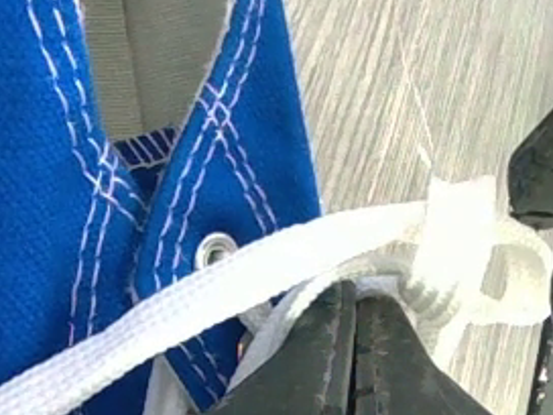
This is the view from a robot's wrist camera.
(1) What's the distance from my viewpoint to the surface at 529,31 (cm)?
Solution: 33.7
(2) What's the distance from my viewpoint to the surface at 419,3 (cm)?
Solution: 28.0
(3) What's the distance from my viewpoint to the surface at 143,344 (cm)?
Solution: 10.8
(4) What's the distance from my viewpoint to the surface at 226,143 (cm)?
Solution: 13.5
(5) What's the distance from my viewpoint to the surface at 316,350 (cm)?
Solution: 10.7
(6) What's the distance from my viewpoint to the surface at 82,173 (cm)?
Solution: 11.8
